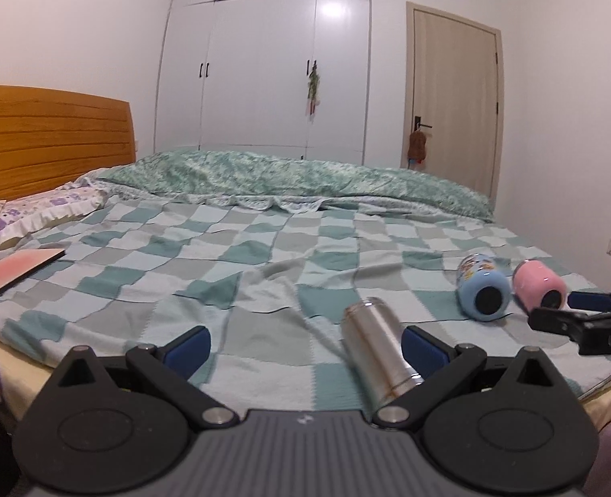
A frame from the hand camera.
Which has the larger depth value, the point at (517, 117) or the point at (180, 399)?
The point at (517, 117)

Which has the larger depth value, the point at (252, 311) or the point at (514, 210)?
The point at (514, 210)

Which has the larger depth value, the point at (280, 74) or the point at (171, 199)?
The point at (280, 74)

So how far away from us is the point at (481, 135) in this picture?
~2.09 m

